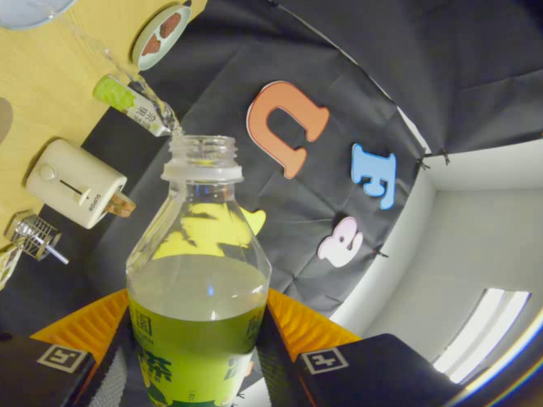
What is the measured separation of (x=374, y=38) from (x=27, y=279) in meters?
1.590

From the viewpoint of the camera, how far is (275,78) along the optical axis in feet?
2.714

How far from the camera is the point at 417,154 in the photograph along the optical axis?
1.348 metres

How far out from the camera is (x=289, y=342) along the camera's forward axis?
9.3 cm

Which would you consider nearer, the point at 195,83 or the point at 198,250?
the point at 198,250

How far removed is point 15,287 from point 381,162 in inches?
64.66

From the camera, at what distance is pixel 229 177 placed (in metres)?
0.103

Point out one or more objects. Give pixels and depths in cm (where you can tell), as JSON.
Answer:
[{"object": "clear plastic bottle", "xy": [198, 275]}, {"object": "small plate", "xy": [163, 35]}, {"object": "small white toaster", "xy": [76, 184], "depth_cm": 37.9}, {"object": "little wire rack", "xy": [36, 237]}]

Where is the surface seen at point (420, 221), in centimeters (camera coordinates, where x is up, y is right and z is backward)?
(-13.6, 90.4, -137.3)

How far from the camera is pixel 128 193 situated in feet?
2.268

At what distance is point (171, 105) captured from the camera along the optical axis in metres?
0.687

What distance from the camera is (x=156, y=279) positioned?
91mm

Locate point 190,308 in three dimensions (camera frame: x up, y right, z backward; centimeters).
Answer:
(-4.6, -2.8, -8.9)

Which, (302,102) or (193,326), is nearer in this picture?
(193,326)

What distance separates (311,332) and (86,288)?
0.882m

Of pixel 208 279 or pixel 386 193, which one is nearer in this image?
pixel 208 279

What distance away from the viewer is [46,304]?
60.1 cm

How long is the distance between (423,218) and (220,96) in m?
1.345
